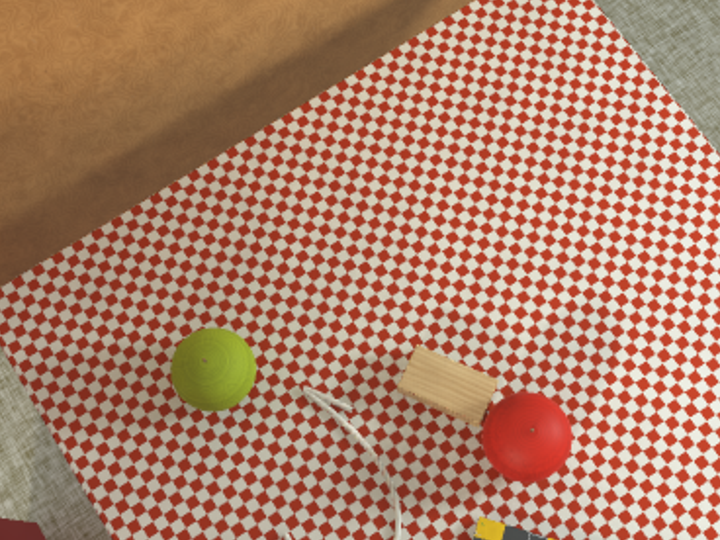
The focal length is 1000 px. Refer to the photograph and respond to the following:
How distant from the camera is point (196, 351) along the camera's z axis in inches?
34.80

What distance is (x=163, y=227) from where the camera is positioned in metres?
0.994

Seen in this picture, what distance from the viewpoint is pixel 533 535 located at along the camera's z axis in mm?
878

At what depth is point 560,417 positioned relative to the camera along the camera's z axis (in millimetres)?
855

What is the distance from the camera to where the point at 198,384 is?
87.8 cm

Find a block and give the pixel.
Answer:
[447, 386]
